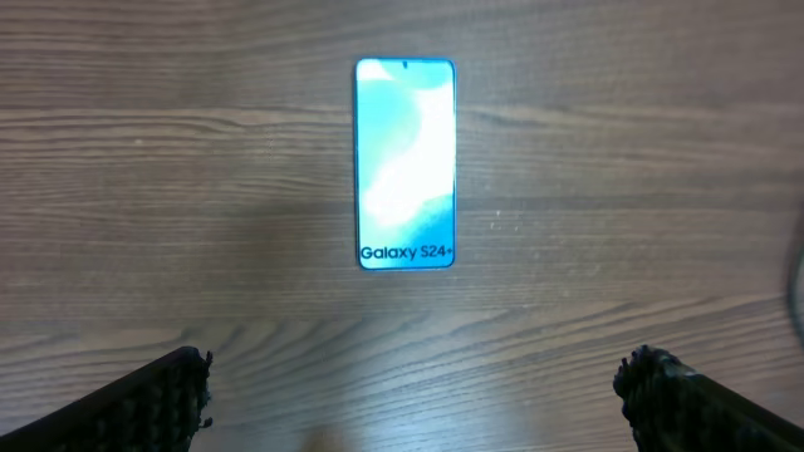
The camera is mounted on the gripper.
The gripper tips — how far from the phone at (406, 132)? 9.3 inches
